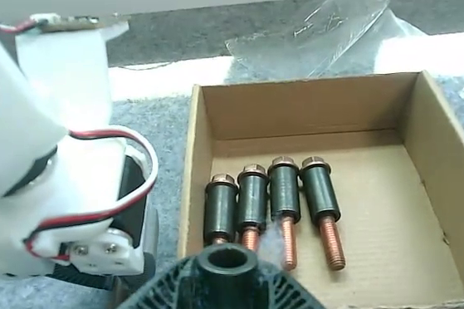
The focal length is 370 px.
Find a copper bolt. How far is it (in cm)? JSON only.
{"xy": [330, 237], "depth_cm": 21.3}
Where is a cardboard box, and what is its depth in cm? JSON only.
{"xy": [421, 224], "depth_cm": 22.8}
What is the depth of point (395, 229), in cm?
22.7
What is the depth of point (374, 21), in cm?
32.6
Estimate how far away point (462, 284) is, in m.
0.20
